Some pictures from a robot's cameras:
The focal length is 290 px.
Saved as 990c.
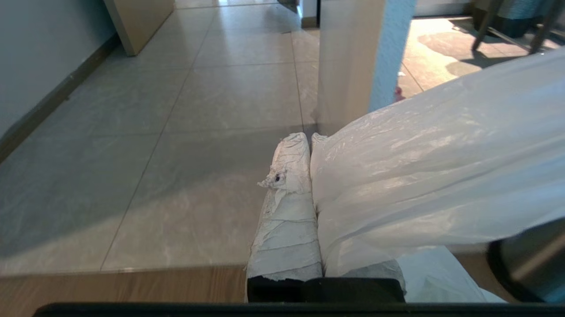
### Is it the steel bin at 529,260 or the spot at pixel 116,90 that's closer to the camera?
The steel bin at 529,260.

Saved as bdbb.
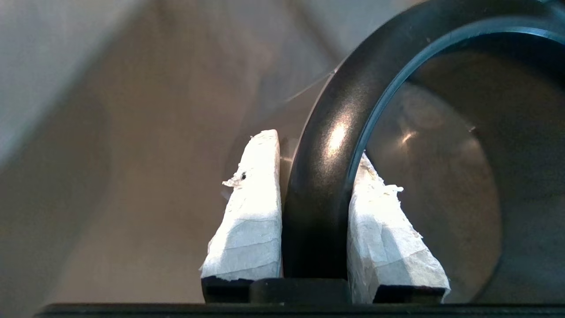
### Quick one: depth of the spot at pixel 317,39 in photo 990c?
~195 centimeters.

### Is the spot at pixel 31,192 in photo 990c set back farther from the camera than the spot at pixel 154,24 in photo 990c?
No.

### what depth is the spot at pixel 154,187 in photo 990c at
~102 centimeters.

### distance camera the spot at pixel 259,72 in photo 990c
~162 centimeters.

